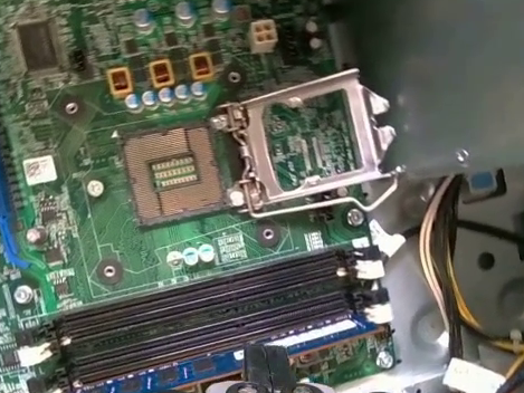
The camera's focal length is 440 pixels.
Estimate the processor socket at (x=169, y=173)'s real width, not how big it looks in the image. 3.9 cm
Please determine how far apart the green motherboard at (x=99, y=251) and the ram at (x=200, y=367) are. 6.8 cm
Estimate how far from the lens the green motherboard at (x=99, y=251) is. 20.0 cm
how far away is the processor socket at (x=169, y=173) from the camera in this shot 20.2 cm
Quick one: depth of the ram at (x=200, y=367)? 18.7 cm
